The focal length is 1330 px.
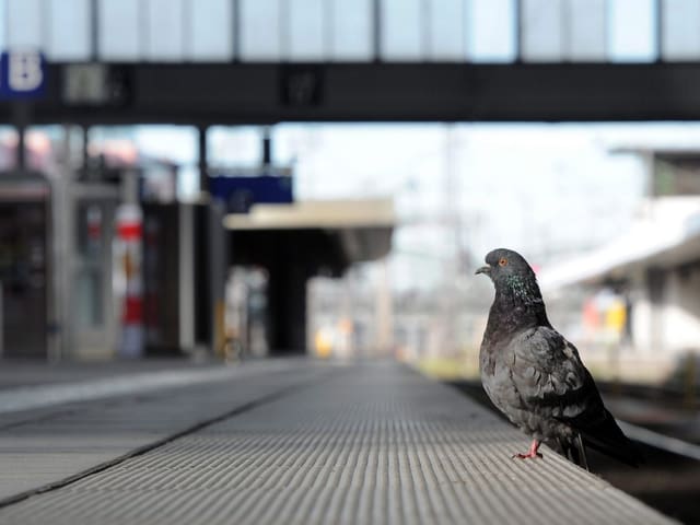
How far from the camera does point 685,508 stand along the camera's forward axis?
9.05 m

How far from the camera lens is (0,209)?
29.8m

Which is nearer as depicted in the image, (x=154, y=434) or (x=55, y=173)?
(x=154, y=434)

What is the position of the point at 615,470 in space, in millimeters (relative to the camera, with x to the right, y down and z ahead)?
(2409, 1892, 12047)

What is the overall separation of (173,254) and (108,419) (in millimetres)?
28719

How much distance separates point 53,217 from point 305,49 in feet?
24.8

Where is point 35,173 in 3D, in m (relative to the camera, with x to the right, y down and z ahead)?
(-6.75, -1.91, 28.48)

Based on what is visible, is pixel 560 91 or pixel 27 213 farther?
pixel 27 213

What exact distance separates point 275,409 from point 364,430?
8.50 ft

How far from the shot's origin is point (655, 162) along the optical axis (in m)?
64.2

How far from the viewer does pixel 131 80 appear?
2483 centimetres

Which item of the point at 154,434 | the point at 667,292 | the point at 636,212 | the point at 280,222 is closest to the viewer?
the point at 154,434

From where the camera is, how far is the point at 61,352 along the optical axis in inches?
1123

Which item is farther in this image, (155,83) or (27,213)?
(27,213)

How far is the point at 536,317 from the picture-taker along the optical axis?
5.26 m

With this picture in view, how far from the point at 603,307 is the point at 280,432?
69.2 m

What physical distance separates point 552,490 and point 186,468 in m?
1.63

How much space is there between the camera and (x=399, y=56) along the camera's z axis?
82.3ft

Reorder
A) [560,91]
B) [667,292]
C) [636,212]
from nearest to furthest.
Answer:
[560,91] < [667,292] < [636,212]

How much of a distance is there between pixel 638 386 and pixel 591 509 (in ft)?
97.3

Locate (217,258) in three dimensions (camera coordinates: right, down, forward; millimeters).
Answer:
(-3682, -106, 36750)

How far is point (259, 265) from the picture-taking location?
60531 millimetres

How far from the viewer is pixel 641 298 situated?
204 feet
